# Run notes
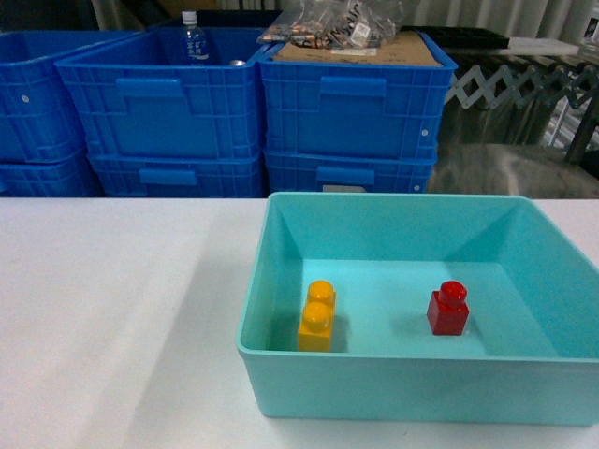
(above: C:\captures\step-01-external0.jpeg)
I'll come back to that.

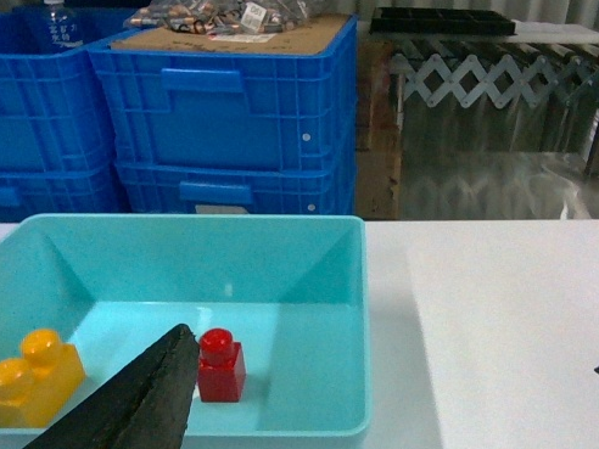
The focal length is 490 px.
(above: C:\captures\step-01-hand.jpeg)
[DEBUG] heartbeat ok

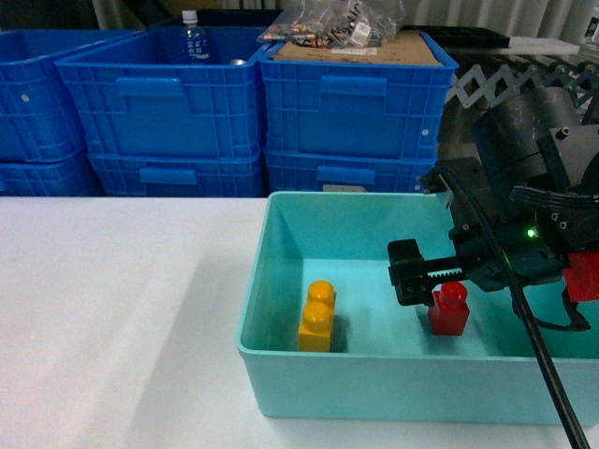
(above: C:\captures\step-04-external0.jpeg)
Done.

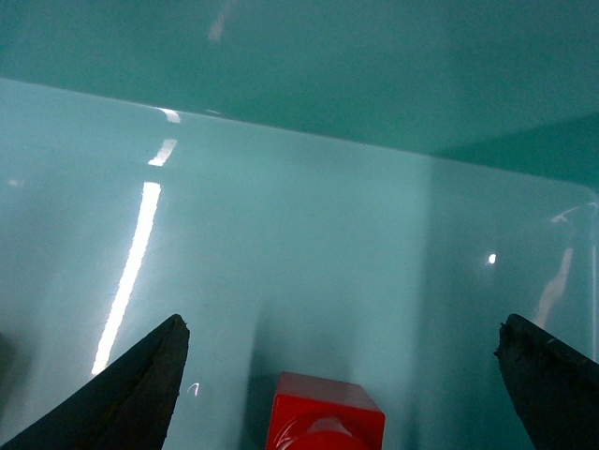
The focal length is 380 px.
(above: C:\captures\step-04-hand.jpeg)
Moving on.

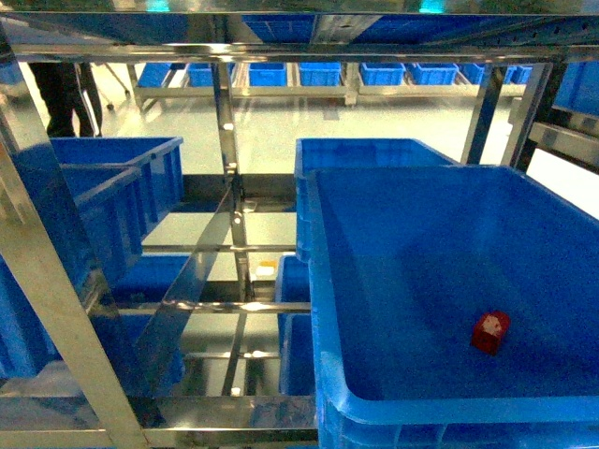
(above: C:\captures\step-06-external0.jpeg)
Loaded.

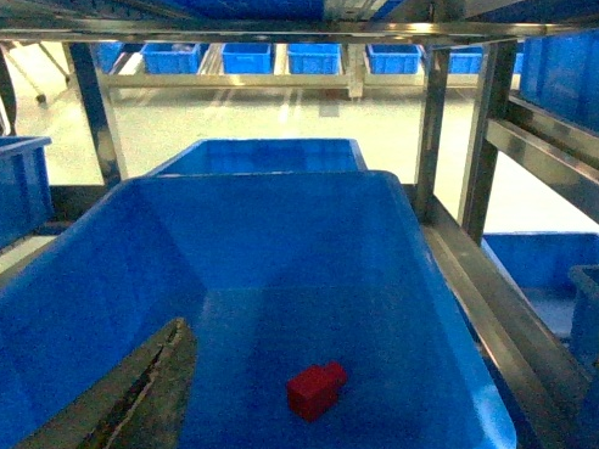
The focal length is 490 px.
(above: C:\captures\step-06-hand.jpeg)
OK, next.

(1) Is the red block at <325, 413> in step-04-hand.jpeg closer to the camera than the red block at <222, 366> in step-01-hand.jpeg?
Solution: Yes
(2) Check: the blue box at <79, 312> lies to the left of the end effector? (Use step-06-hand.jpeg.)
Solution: Yes
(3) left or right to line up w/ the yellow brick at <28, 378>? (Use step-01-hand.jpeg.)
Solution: Left
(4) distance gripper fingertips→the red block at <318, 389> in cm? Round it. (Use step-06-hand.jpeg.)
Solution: Around 38 cm
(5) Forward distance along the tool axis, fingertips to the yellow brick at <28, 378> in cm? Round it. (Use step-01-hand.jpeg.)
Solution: Around 16 cm
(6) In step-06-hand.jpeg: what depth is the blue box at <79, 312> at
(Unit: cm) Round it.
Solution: Around 45 cm
